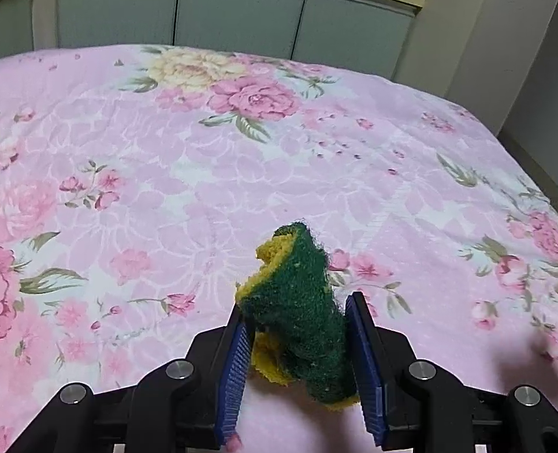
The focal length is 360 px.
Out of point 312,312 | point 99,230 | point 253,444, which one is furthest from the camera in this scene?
point 99,230

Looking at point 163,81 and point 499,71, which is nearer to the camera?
point 163,81

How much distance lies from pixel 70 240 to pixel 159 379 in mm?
123

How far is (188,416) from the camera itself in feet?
0.222

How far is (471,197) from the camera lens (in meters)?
0.256

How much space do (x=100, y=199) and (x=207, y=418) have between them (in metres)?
0.157

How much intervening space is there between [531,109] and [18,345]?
2608 mm

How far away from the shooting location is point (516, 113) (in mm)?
1967

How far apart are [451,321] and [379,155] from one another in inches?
5.78

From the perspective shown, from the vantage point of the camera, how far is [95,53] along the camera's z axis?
11.97 inches

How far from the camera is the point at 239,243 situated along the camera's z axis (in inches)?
7.36

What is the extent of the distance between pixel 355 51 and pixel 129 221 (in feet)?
3.485

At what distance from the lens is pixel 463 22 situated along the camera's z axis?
767 millimetres

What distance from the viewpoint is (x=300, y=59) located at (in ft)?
3.339

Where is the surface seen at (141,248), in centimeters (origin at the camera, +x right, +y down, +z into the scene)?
(-7.0, 1.1, 17.2)

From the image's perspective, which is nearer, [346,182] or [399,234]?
[399,234]

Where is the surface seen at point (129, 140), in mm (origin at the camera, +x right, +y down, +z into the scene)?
(-104, -59, 226)

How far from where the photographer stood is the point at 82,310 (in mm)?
141

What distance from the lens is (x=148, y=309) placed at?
150 mm

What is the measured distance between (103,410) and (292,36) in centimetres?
107.7

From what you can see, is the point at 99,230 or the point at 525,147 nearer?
the point at 99,230

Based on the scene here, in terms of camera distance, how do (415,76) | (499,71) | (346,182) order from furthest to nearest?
(415,76)
(499,71)
(346,182)

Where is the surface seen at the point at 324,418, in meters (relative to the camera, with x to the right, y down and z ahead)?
(0.018, 0.079, 0.130)
